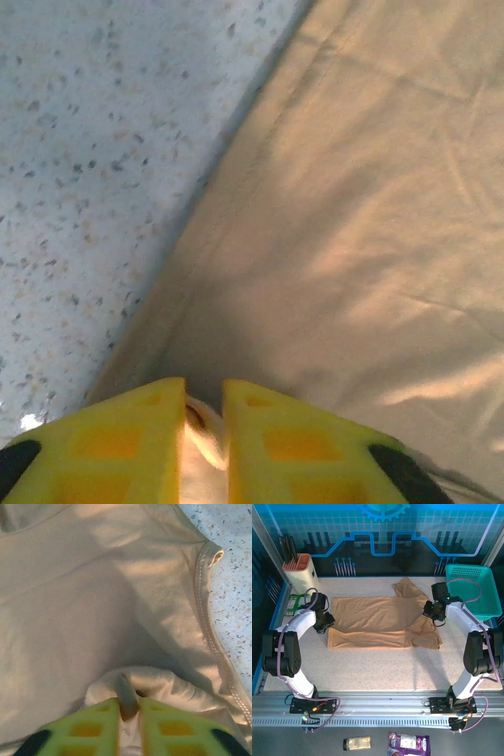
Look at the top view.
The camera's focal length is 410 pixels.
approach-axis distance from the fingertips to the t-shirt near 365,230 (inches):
3.0
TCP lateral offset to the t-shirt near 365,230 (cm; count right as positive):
+6.1
